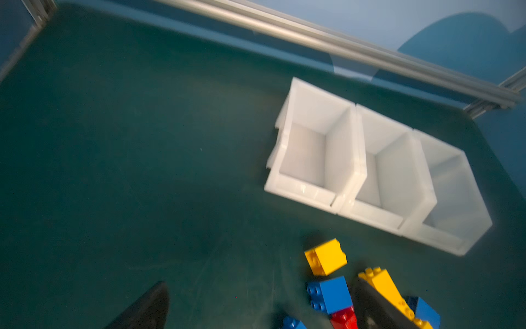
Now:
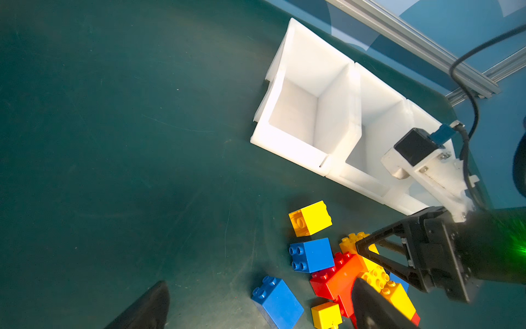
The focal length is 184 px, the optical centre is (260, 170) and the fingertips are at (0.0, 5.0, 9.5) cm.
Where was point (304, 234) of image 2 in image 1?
[320, 273]
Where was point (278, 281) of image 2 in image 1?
[297, 323]
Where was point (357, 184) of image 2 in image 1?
[370, 219]
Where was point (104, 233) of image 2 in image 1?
[147, 282]
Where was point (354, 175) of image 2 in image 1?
[365, 211]
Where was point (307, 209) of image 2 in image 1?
[321, 249]
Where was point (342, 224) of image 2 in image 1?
[358, 259]
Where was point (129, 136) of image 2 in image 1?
[164, 195]
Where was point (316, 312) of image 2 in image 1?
out of view
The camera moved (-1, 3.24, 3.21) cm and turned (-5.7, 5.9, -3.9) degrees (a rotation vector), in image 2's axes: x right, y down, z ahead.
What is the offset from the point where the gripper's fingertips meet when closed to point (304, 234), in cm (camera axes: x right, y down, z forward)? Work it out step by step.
Same point in image 1: (320, 273)
Lens distortion: small, but non-square pixels can throw off triangulation
Estimated depth ≈ 23.3 cm
Right of the camera ≈ 5.6 cm
Down from the camera ≈ 7.5 cm
Offset = (right, down, depth) - fingertips = (5.6, 7.5, 23.3) - (0.0, 5.0, 9.5) = (5.6, 2.5, 13.8) cm
Between the fingers? no
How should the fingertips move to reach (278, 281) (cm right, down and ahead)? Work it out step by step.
Same point in image 1: (297, 323)
Lens distortion: small, but non-square pixels can throw off triangulation
Estimated depth ≈ 19.0 cm
Right of the camera ≈ 1.8 cm
Down from the camera ≈ 10.7 cm
Offset = (right, down, depth) - fingertips = (1.8, 10.7, 19.0) - (0.0, 5.0, 9.5) = (1.8, 5.7, 9.5) cm
Between the fingers? no
